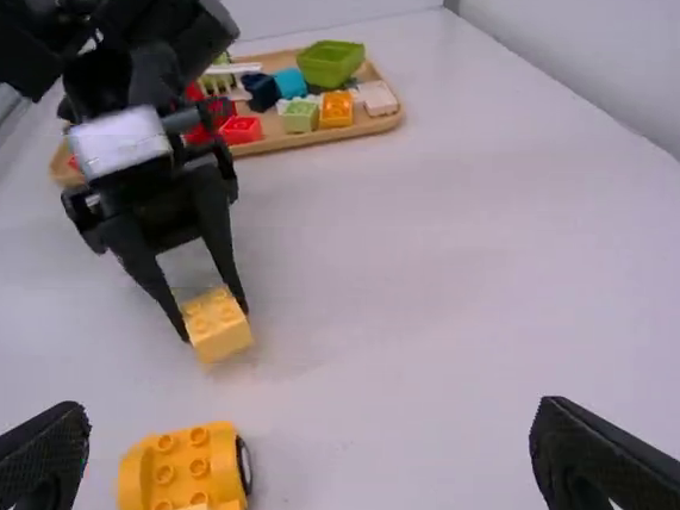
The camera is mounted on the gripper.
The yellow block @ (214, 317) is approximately 3.2 cm in width.
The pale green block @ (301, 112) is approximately 3.9 cm in width.
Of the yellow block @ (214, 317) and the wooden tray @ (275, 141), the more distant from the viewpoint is the wooden tray.
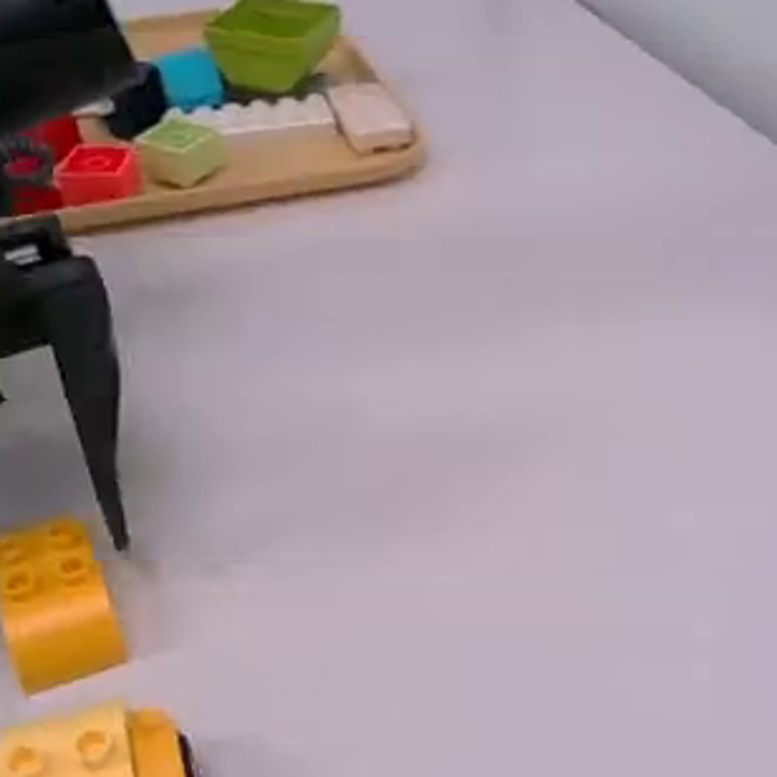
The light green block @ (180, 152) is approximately 4.3 cm in width.
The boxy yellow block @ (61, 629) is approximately 3.1 cm in width.
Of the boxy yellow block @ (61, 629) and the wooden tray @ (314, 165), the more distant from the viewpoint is the wooden tray.
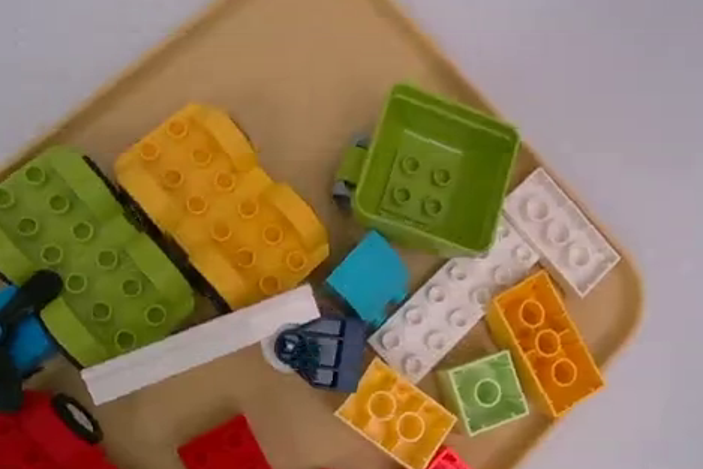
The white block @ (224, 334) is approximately 1.5 cm in width.
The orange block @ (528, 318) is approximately 3.5 cm in width.
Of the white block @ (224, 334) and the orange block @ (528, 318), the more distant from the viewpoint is the orange block.
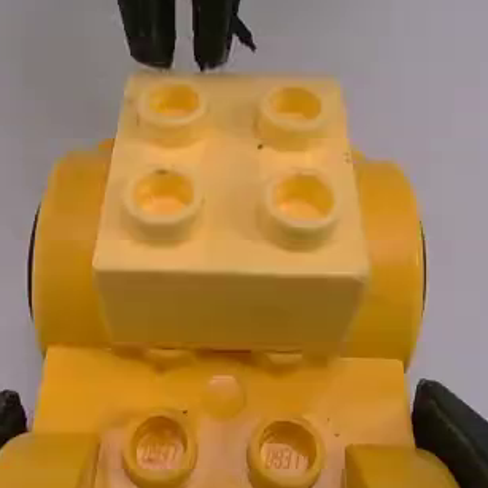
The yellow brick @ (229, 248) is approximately 3.0 cm in width.
